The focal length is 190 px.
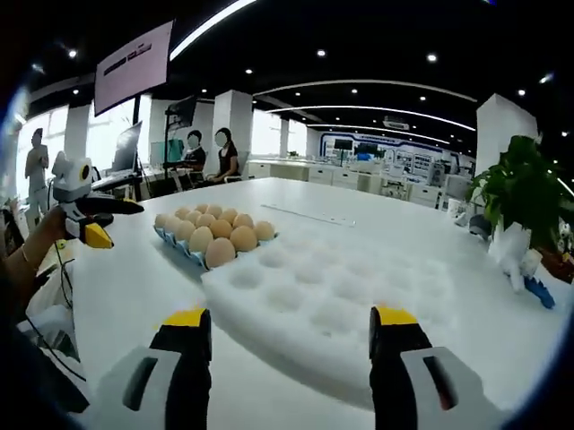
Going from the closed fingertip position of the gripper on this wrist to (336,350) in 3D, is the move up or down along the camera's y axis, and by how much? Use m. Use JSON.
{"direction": "down", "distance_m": 0.046}

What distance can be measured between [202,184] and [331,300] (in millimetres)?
2528

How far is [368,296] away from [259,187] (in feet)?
2.802

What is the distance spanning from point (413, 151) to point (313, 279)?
283.40 inches

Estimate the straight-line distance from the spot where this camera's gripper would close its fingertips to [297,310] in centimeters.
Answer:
4.6

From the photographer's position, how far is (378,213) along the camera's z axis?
2.064ft

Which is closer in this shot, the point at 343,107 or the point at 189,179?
the point at 189,179

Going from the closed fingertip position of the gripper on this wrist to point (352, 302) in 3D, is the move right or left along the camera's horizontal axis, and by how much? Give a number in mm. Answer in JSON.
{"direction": "right", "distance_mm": 53}

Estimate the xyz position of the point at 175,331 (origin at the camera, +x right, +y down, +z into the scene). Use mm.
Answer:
(-57, 55, 70)

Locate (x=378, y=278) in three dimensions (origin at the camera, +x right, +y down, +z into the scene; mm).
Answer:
(113, 72, 217)

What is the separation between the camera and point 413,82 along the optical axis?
2307mm

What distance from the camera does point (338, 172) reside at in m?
2.707

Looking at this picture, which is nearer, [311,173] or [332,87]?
[311,173]

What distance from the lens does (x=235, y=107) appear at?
395.1 centimetres

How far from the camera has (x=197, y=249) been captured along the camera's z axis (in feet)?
0.829

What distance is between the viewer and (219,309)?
189 millimetres

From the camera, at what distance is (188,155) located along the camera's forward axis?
2374 mm

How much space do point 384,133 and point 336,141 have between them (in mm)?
1921

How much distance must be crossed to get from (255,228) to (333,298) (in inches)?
7.21

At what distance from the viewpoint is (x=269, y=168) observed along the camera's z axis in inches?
134.26

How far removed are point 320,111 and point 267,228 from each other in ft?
21.087

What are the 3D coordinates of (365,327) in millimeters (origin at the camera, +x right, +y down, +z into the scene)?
(68, 95, 142)

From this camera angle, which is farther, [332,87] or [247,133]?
[247,133]

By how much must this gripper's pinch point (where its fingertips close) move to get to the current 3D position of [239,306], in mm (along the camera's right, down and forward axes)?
(-60, 27, 39)

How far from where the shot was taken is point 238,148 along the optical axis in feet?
14.665

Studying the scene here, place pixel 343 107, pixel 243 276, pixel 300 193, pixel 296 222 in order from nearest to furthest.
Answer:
pixel 243 276, pixel 296 222, pixel 300 193, pixel 343 107

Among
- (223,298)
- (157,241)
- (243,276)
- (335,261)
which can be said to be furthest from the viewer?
(157,241)
